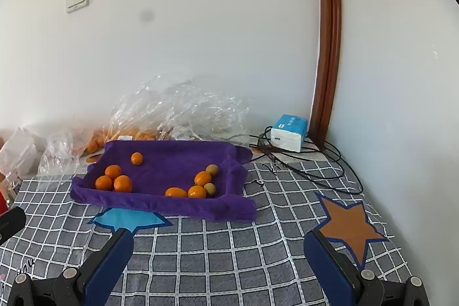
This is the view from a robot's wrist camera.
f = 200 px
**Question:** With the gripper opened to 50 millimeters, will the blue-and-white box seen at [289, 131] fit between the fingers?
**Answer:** No

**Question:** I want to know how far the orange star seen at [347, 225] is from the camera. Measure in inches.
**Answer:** Approx. 13 inches

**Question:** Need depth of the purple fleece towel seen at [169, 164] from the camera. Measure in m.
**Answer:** Approx. 0.48 meters

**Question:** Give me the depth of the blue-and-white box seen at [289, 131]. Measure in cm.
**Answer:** Approx. 52 centimeters

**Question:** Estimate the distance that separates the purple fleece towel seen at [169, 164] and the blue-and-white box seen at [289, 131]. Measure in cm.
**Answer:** Approx. 32 centimeters

